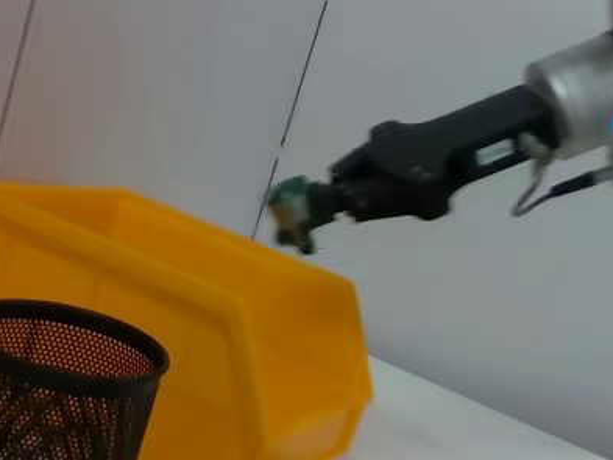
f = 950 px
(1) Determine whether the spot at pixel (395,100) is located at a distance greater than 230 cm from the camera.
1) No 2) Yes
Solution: 1
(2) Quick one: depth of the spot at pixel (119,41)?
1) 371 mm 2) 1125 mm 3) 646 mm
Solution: 3
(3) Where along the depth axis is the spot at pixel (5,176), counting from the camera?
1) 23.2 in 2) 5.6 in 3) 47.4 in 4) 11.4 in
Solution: 1
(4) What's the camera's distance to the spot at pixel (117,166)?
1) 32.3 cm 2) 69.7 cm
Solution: 2
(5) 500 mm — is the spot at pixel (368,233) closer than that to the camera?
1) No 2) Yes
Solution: 1
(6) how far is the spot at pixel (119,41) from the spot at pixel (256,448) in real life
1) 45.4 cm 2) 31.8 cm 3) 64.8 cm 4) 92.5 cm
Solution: 2
